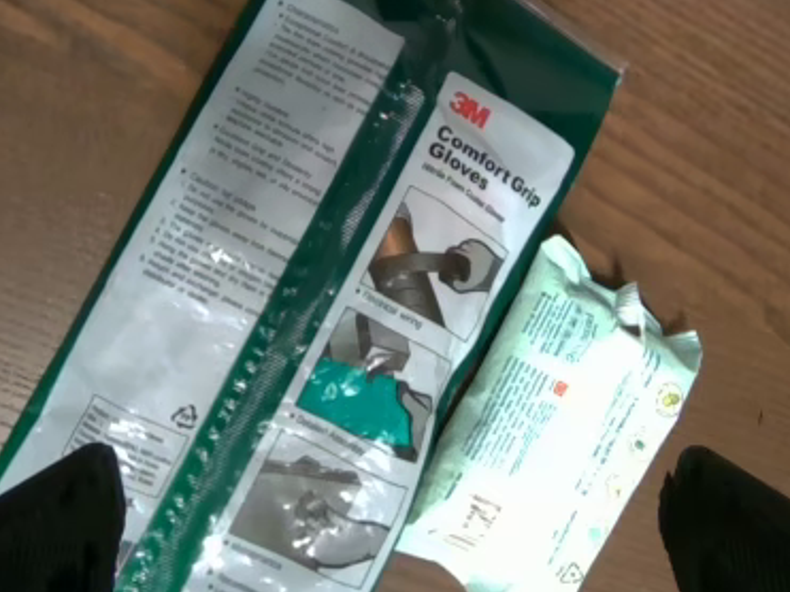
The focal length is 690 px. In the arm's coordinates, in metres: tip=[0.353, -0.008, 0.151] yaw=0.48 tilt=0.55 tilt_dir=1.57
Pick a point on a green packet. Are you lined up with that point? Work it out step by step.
Green packet: at (305, 288)
Where the gripper would land: (267, 346)
Error right in the image ≈ 0.013 m
Error up in the image ≈ 0.020 m
Image right, in the arm's axes = (cos(yaw), sin(yaw)) = (cos(0.48), sin(0.48)) = (0.887, 0.462)
Image up, in the arm's axes = (-sin(yaw), cos(yaw)) = (-0.462, 0.887)
Move = error right · image right + error up · image up = 0.013 · (0.887, 0.462) + 0.020 · (-0.462, 0.887) = (0.002, 0.024) m
Target = tip + move = (0.353, -0.008) + (0.002, 0.024) = (0.355, 0.016) m
Length of the move = √(0.002² + 0.024²) = 0.024 m
Lined up (within 0.02 m)? 0.024 ≥ 0.02, so no
